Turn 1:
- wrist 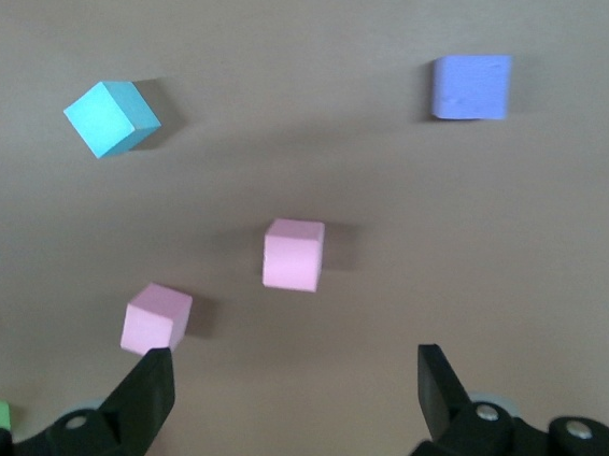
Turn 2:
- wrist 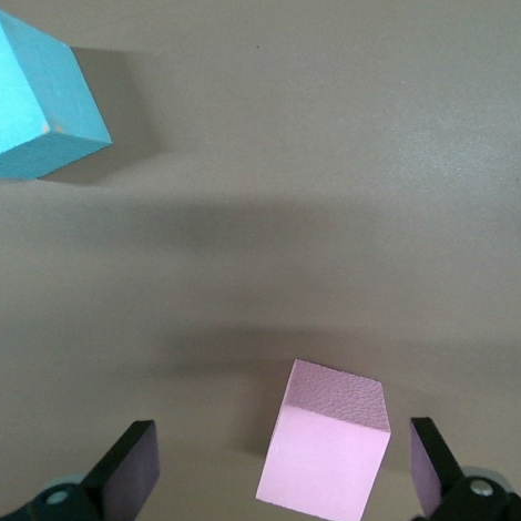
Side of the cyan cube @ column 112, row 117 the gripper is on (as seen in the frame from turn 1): right
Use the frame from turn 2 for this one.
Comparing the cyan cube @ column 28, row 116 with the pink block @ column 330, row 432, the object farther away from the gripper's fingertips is the cyan cube.
